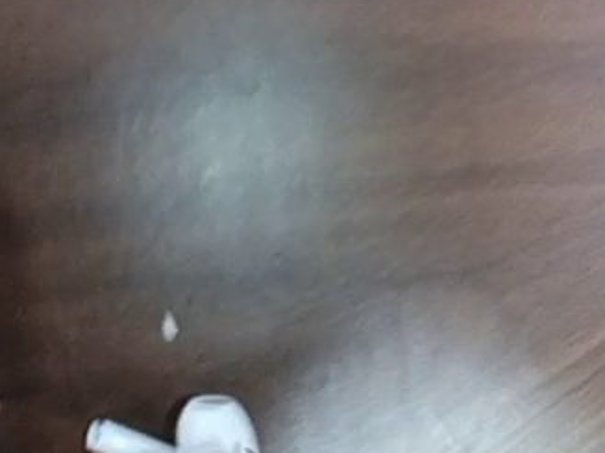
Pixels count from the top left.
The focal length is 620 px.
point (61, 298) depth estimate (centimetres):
11.4
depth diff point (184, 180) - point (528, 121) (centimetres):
-2.6
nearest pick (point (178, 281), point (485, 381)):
point (178, 281)
